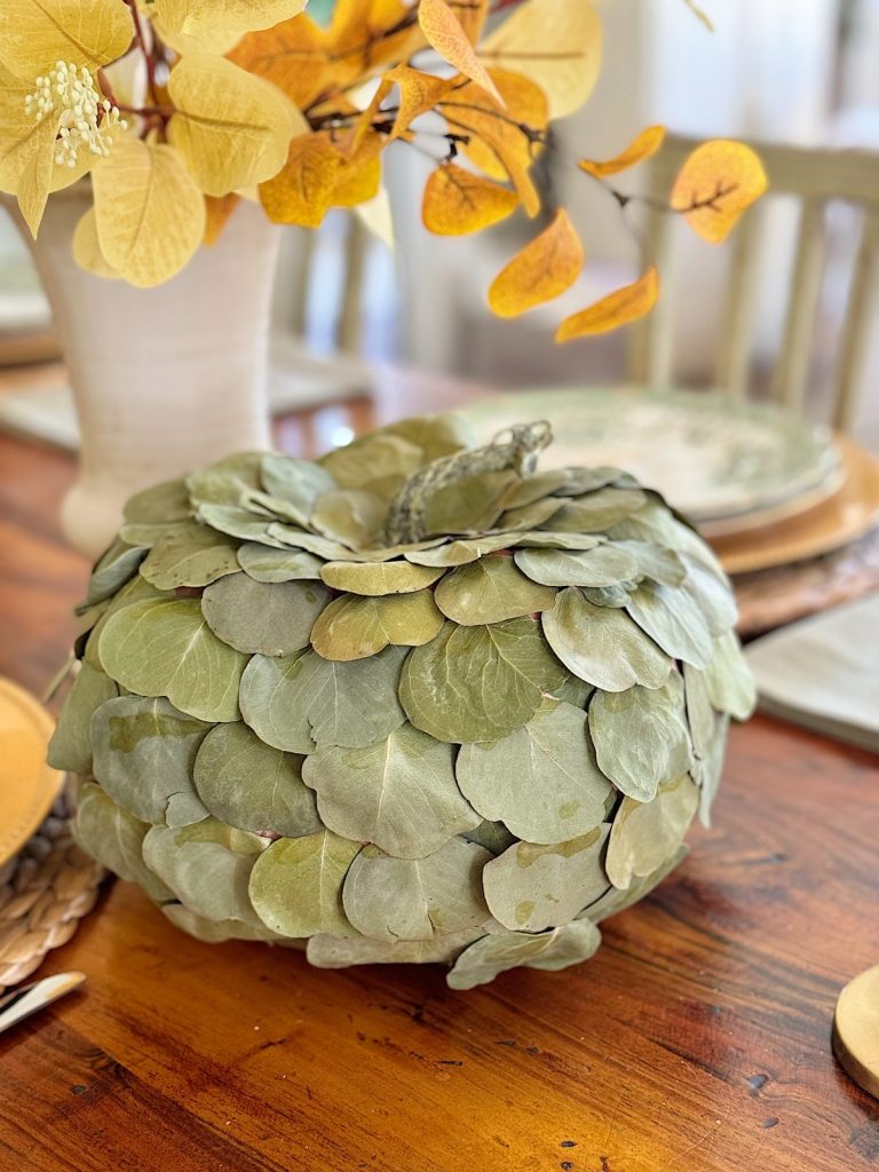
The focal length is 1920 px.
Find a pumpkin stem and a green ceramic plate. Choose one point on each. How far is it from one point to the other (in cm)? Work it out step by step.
Pumpkin stem: at (459, 472), depth ≈ 73.2 cm
Green ceramic plate: at (675, 443), depth ≈ 115.8 cm
Offset across the image ≈ 14.1 cm
Depth offset = 115.8 − 73.2 = 42.6 cm
Straight-line distance = √(offset across the image² + depth offset²) = √(14.1² + 42.6²) = 44.9 cm
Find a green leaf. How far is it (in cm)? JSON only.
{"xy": [392, 792], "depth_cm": 64.6}
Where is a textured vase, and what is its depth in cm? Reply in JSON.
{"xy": [159, 359], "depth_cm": 84.0}
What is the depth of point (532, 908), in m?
0.662
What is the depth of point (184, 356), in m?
0.843
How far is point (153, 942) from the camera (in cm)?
72.8
